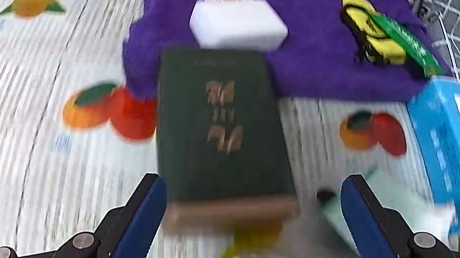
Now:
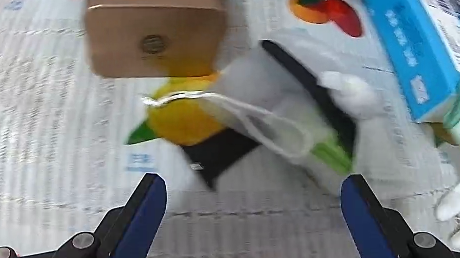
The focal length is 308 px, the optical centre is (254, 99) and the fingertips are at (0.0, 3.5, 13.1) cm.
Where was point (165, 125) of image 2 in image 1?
out of view
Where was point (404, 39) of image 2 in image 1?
[444, 162]
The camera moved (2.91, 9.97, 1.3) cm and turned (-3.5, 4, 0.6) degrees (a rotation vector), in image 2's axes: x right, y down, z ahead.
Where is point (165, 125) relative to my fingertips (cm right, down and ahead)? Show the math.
Same point in image 1: out of view, so can't triangulate
Depth by eye ≈ 17.7 cm
Right of the camera ≈ -5.3 cm
Down from the camera ≈ 1.5 cm
Offset = (right, down, depth) - fingertips = (-5.3, 1.5, 17.7) - (0.0, 3.5, 13.1) = (-5.3, -2.0, 4.6) cm
Between the fingers? no
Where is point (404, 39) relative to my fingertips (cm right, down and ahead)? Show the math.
Same point in image 1: (444, 162)
Lens distortion: too large to triangulate
Depth by eye ≈ 25.5 cm
Right of the camera ≈ 13.8 cm
Down from the camera ≈ -5.6 cm
Offset = (right, down, depth) - fingertips = (13.8, -5.6, 25.5) - (0.0, 3.5, 13.1) = (13.8, -9.1, 12.4) cm
Between the fingers? no
